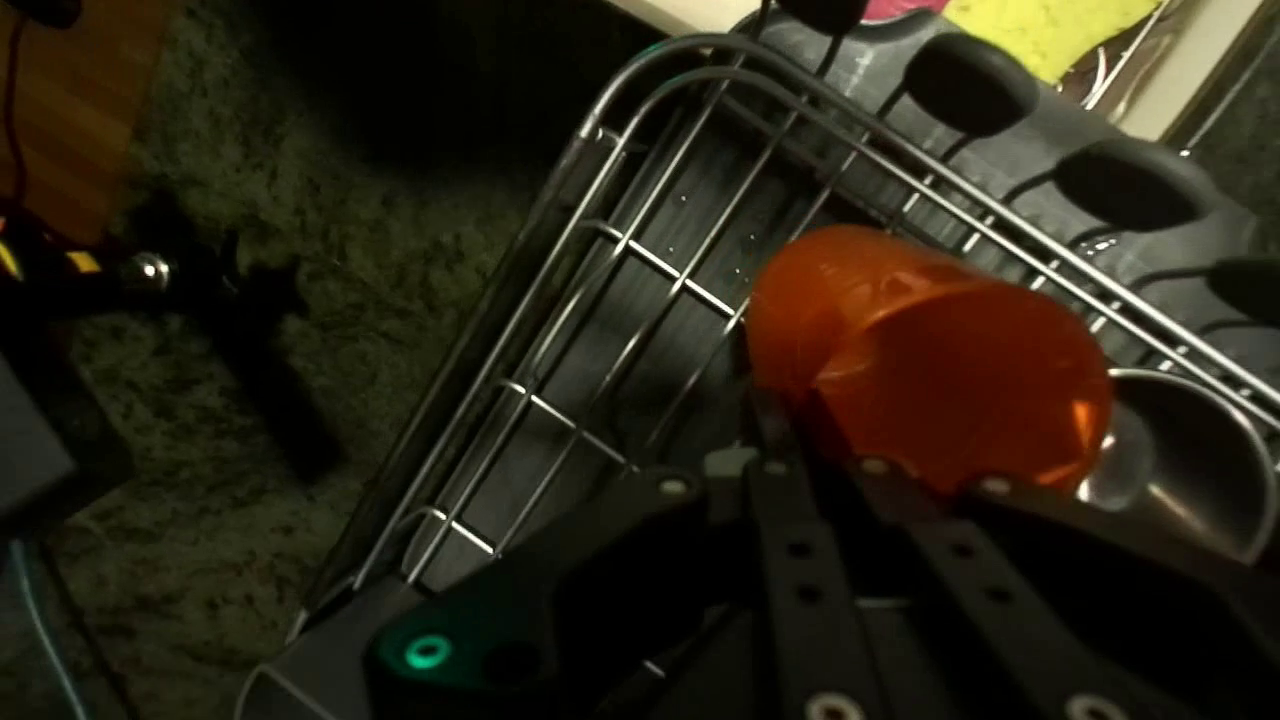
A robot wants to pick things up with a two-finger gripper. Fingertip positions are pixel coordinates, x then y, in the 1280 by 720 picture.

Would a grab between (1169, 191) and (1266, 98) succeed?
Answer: No

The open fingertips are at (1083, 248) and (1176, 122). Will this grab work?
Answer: Yes

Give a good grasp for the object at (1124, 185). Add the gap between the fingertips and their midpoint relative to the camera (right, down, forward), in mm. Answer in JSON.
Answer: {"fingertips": [[1080, 227], [1168, 136]], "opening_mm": 36, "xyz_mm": [152, -57, 234]}

